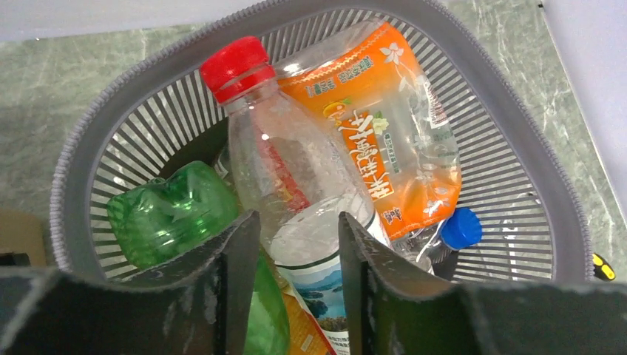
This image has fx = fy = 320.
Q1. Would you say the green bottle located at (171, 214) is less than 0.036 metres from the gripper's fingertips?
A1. no

